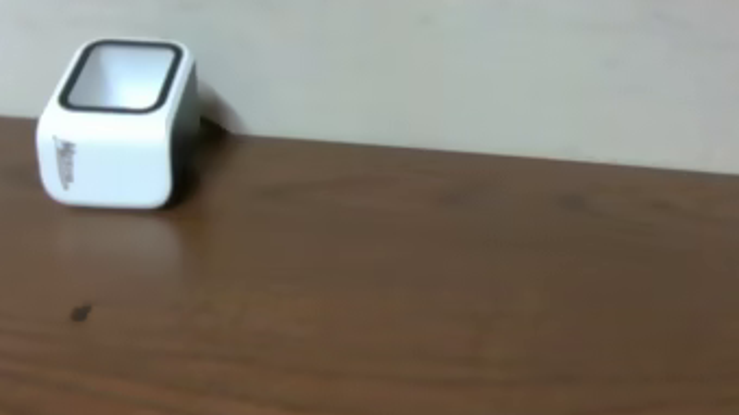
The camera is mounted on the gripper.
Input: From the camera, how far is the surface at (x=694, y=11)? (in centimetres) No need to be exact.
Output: 54
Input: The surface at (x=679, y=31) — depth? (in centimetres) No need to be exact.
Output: 55
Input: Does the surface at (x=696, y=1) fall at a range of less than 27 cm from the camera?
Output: Nope
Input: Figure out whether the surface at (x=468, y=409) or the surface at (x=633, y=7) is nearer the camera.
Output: surface at (x=468, y=409)
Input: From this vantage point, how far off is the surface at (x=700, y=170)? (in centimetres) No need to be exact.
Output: 59
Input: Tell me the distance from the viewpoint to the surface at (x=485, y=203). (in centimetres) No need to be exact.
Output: 53
